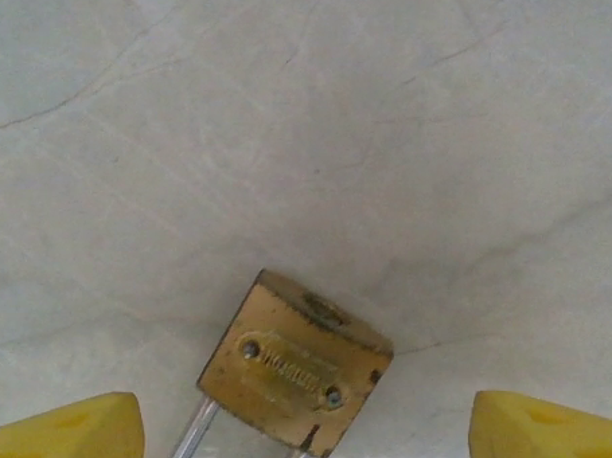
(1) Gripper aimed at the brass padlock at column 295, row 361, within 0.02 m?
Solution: yes
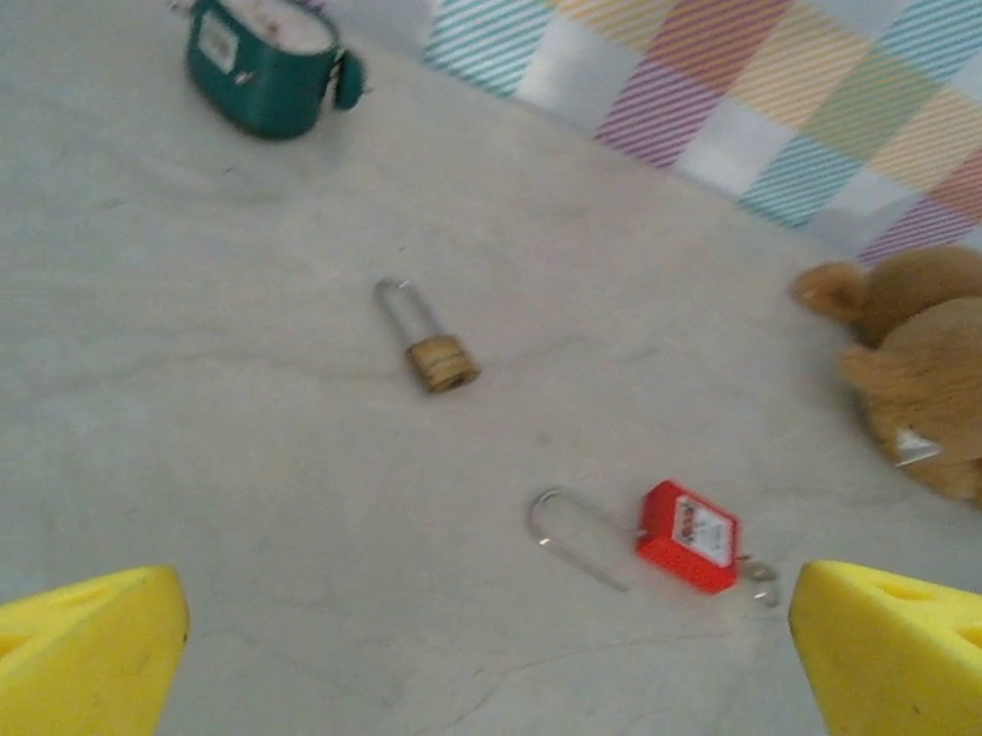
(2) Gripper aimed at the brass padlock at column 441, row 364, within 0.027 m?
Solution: no
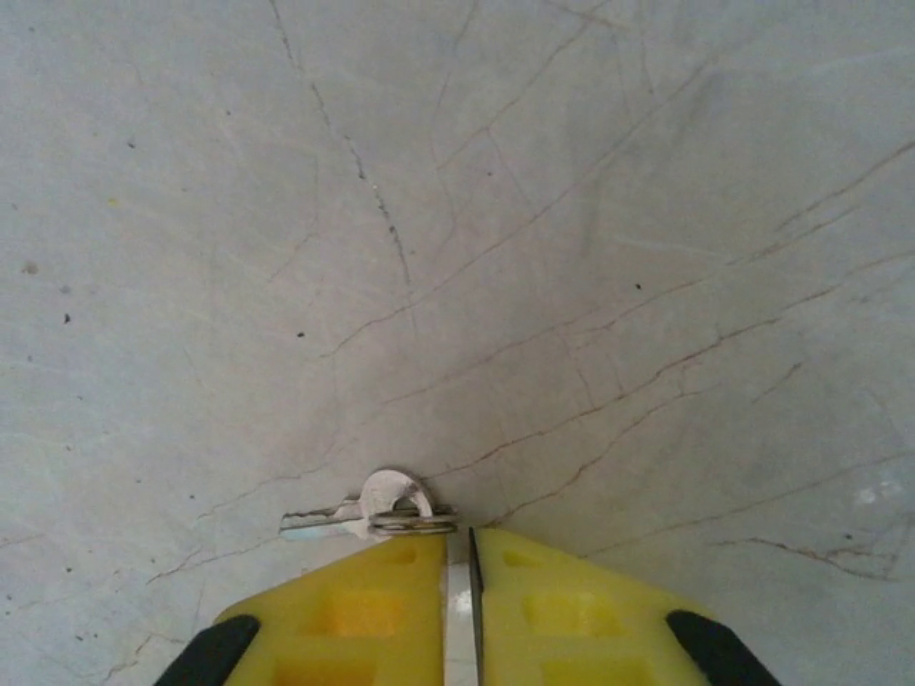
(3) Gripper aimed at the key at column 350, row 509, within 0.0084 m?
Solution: no
